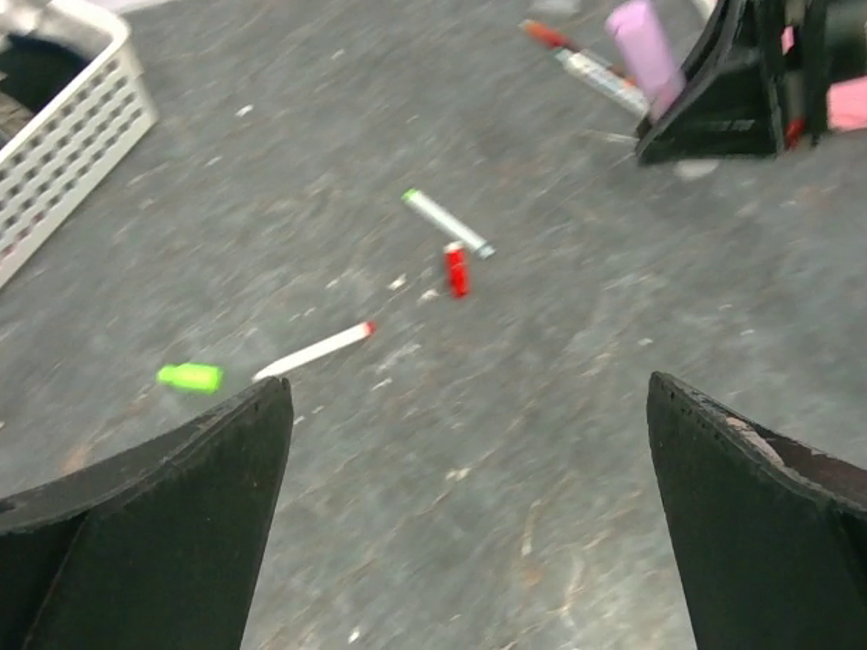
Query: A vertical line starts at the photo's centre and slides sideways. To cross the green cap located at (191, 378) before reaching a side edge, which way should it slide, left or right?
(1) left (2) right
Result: 1
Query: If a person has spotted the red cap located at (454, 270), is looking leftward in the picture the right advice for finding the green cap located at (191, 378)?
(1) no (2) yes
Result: 2
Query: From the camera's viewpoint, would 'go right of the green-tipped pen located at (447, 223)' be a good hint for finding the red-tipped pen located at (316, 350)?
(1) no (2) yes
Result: 1
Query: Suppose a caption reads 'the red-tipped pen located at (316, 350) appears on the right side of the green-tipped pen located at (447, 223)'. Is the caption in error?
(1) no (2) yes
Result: 2
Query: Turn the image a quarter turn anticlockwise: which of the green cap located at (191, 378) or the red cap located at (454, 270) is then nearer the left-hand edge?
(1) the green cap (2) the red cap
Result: 2
